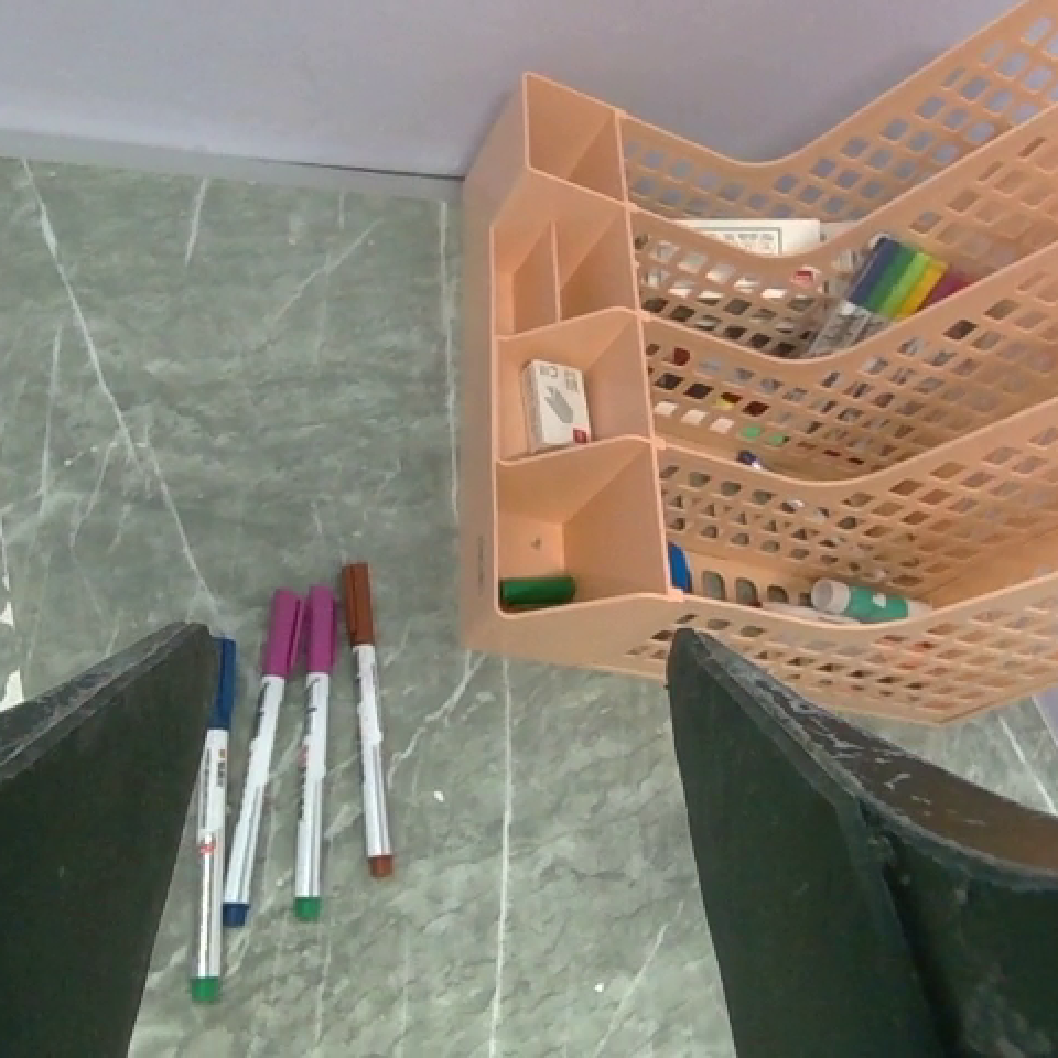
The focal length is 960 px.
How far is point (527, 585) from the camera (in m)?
0.478
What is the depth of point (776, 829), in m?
0.094
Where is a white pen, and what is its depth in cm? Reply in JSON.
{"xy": [316, 594], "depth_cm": 43.1}
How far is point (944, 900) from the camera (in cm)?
6.1
